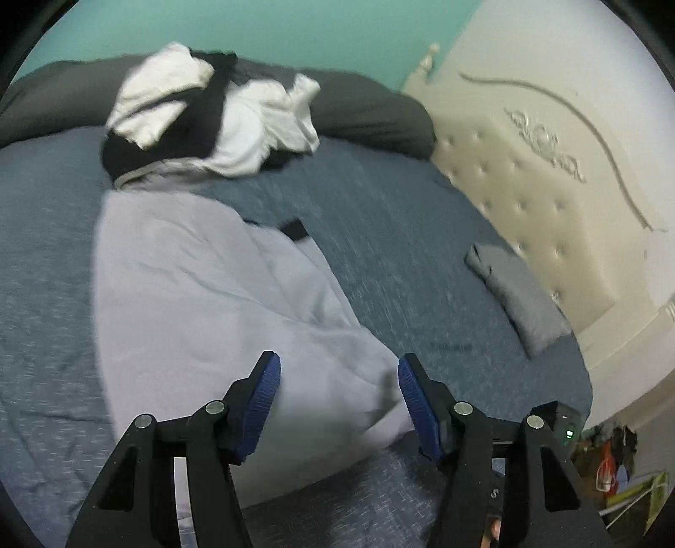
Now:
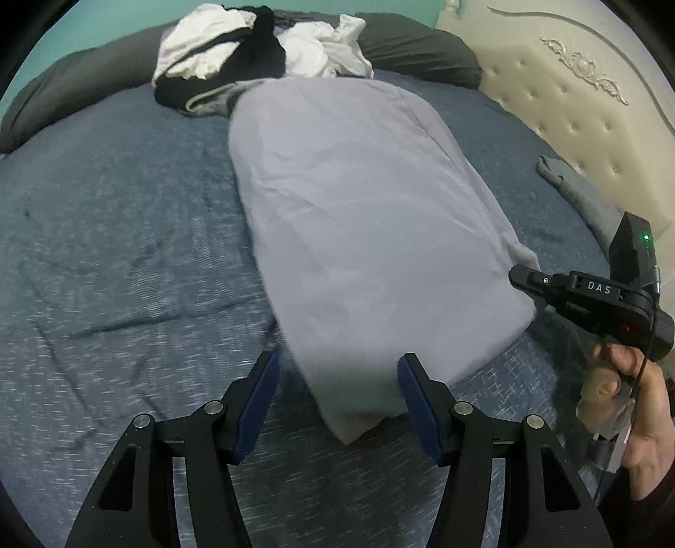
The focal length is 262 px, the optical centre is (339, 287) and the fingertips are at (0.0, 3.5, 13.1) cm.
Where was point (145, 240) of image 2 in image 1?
[67, 349]
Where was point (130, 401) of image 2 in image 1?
[65, 470]
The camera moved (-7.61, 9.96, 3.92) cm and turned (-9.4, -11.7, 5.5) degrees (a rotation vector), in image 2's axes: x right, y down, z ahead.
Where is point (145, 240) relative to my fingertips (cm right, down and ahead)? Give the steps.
In image 1: (67, 349)
Lens distortion: too large to triangulate
Depth ≈ 17.7 cm
Right of the camera ≈ -16.8 cm
Down from the camera ≈ -4.1 cm
Offset = (right, down, depth) - fingertips = (-16.8, -4.1, 17.7) - (0.0, 3.5, 13.1) = (-16.8, -7.6, 4.6) cm
If I closed now, would that point be between the fingertips? no
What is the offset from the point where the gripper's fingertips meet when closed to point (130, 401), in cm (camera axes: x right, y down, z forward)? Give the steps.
In image 1: (65, 470)
Lens distortion: too large to triangulate
Depth ≈ 12.2 cm
Right of the camera ≈ -14.2 cm
Down from the camera ≈ 7.7 cm
Offset = (right, down, depth) - fingertips = (-14.2, 7.7, 12.2) - (0.0, 3.5, 13.1) = (-14.2, 4.2, -0.9) cm
If I closed now, would that point be between the fingertips? no
